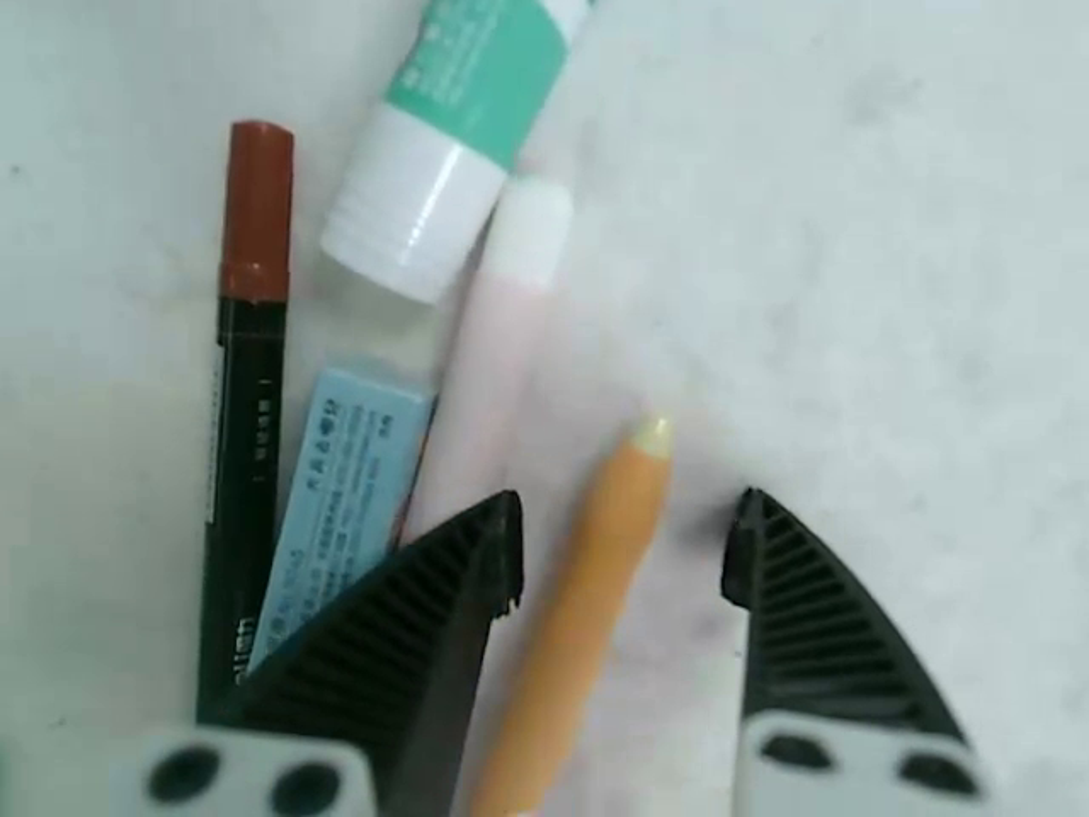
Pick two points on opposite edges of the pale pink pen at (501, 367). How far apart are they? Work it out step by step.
True span ≈ 1.4 cm
Endpoints: (451, 354), (530, 376)
Apparent span = √((530 - 451)² + (376 - 354)²) = 82 px
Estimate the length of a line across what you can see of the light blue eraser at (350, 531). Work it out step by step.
True span ≈ 1.9 cm
Endpoints: (285, 516), (391, 541)
Apparent span = √((391 - 285)² + (541 - 516)²) = 109 px
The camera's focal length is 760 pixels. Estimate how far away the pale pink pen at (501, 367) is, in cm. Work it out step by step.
Depth = focal length · true span / apparent span = 760 · 1.4 / 82 = 13.0 cm
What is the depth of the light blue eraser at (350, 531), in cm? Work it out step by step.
Depth = focal length · true span / apparent span = 760 · 1.9 / 109 = 13.2 cm
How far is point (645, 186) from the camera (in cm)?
12.9
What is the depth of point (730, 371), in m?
0.13
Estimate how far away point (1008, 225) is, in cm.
12.6
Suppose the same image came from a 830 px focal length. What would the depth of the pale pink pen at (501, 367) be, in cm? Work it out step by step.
Depth = focal length · true span / apparent span = 830 · 1.4 / 82 = 14.2 cm
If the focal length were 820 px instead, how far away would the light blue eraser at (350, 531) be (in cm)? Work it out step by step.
Depth = focal length · true span / apparent span = 820 · 1.9 / 109 = 14.3 cm
